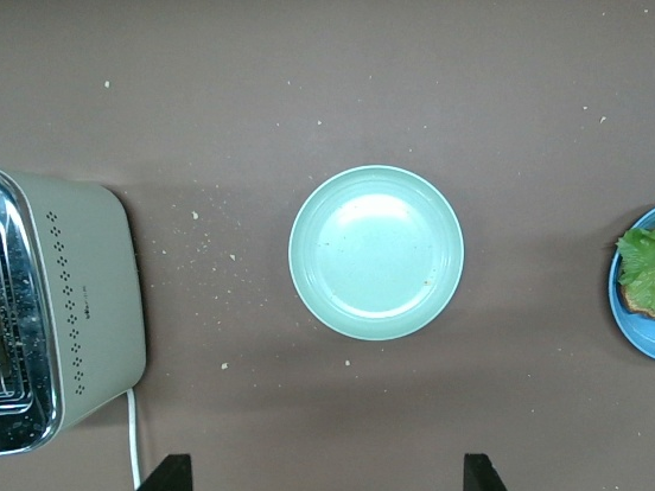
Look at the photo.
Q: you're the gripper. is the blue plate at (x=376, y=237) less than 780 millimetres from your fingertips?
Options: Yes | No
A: Yes
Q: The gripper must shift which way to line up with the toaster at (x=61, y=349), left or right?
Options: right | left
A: left
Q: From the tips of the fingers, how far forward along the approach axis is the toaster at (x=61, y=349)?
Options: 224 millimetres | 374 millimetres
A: 224 millimetres
